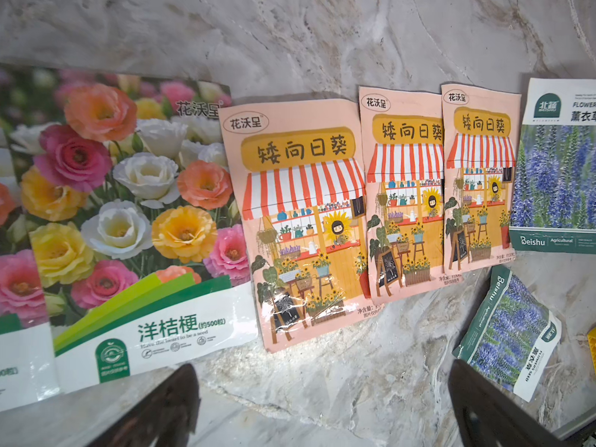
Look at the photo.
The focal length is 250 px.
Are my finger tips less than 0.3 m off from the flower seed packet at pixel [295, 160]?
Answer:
yes
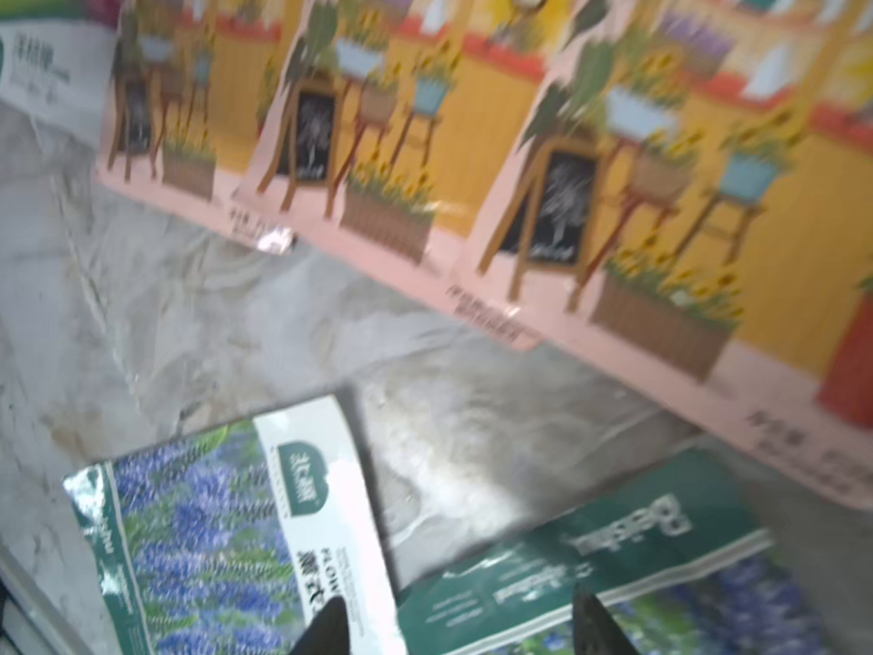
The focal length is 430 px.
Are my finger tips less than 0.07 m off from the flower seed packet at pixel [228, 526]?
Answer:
no
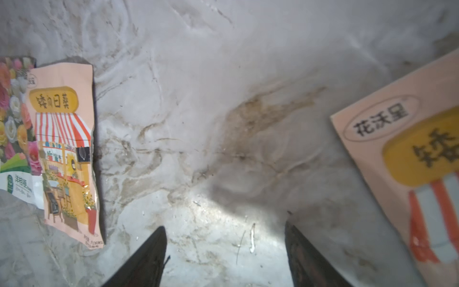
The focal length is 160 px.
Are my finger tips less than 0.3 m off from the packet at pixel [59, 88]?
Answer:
yes
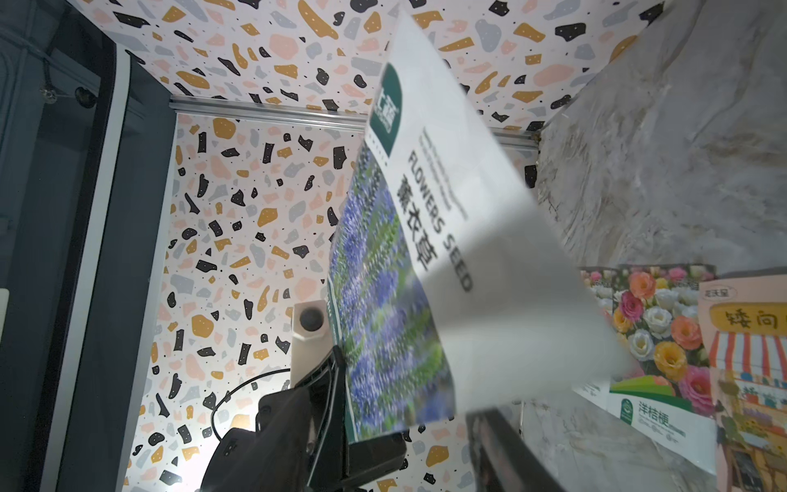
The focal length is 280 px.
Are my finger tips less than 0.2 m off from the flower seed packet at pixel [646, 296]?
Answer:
no
